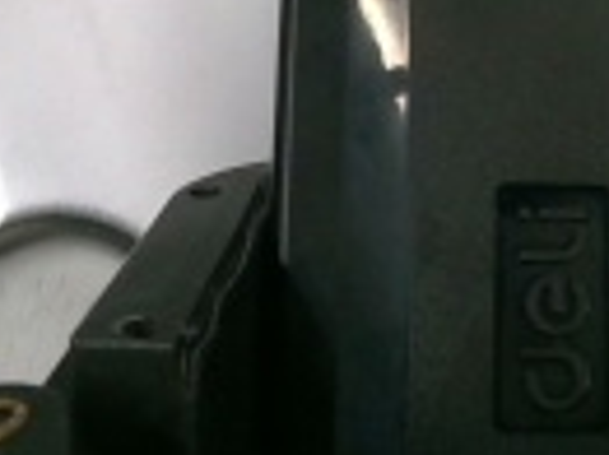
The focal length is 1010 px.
Question: Please report the distance between the lens and the spot at pixel [606, 20].
Answer: 0.076 m

Question: The spot at pixel [20, 178] from the spot at pixel [337, 318], distance?
Answer: 0.082 m

Question: Give me the range from the camera to the spot at pixel [20, 178].
Answer: 0.146 m

Question: Tell me the distance from the viewpoint to the spot at pixel [295, 155].
Answer: 0.078 m

Question: Would the spot at pixel [192, 434] be more than 0.1 m from the camera in this shot? Answer yes or no.
Answer: no

Question: How far away does the spot at pixel [248, 2] sit from the point where this was shot?
Answer: 0.146 m

